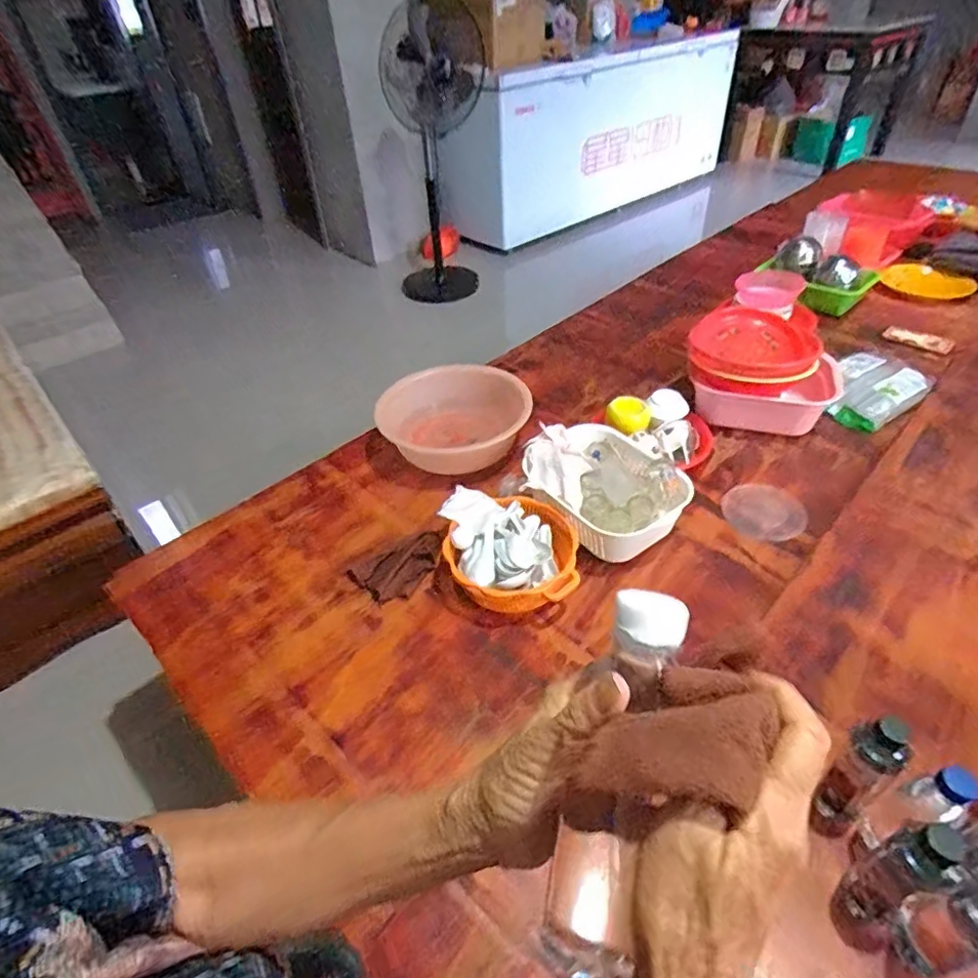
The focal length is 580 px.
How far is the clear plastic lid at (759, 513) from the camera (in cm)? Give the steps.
Endpoints: (720, 506), (808, 519)
True span ≈ 16.9 cm
Apparent span = √((808 − 720)² + (519 − 506)²) = 89 px
Depth = focal length × true span / apparent span = 580 × 16.9 / 89 = 110.1 cm
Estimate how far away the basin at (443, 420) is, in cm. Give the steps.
Endpoints: (374, 414), (531, 414)
True span ≈ 35.0 cm
Apparent span = 531 − 374 = 157 px
Depth = focal length × true span / apparent span = 580 × 35.0 / 157 = 129.3 cm
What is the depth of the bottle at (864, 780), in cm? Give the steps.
Endpoints: (906, 724), (811, 823)
True span ≈ 15.2 cm
Apparent span = √((906 − 811)² + (823 − 724)²) = 137 px
Depth = focal length × true span / apparent span = 580 × 15.2 / 137 = 64.4 cm
